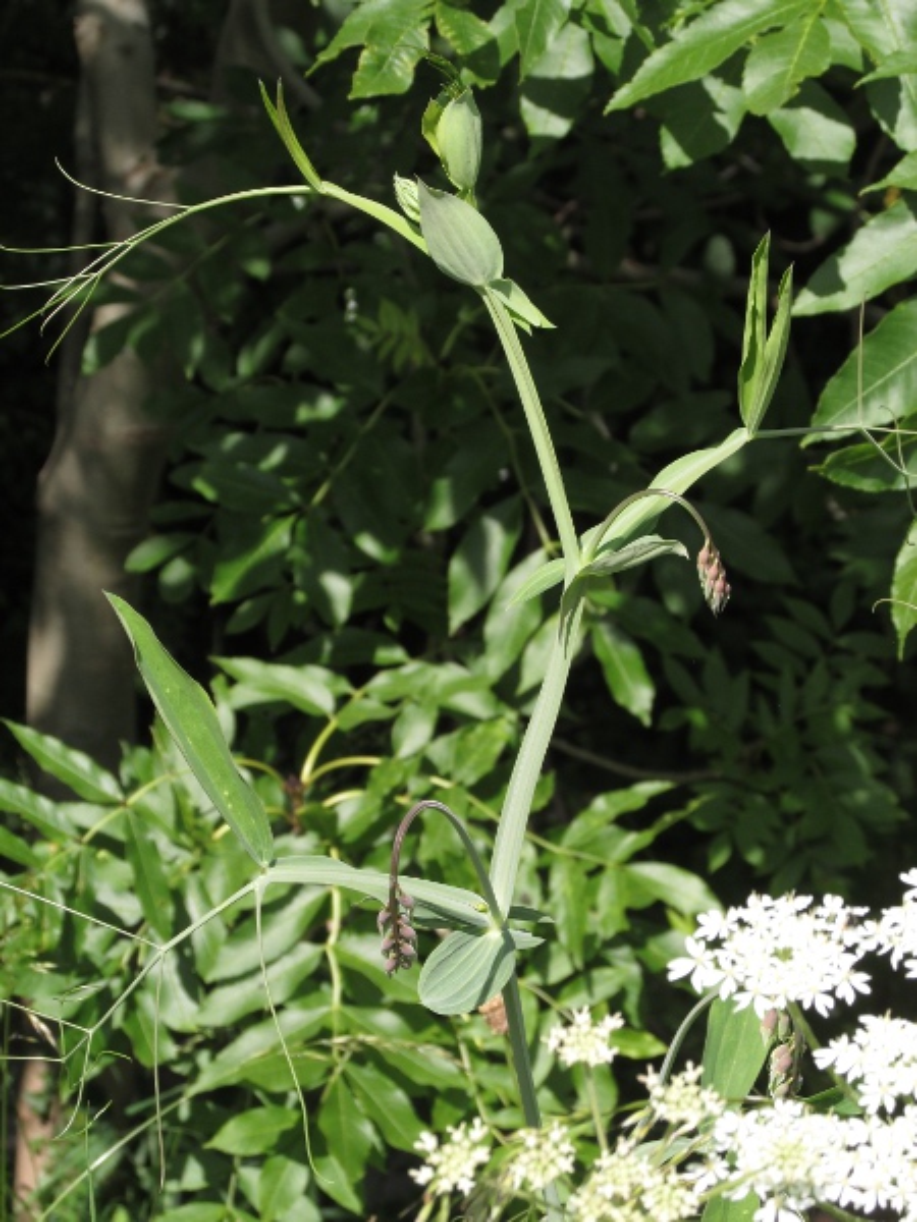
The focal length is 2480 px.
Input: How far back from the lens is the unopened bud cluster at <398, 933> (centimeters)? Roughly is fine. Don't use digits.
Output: sixty-five centimetres
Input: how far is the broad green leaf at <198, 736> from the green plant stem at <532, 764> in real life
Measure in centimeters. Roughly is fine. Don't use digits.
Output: nine centimetres
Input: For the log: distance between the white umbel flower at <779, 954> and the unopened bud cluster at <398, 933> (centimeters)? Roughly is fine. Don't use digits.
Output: twelve centimetres
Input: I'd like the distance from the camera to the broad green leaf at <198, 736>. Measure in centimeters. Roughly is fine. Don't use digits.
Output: sixty-nine centimetres
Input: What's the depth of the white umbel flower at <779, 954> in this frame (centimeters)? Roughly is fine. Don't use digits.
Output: seventy centimetres
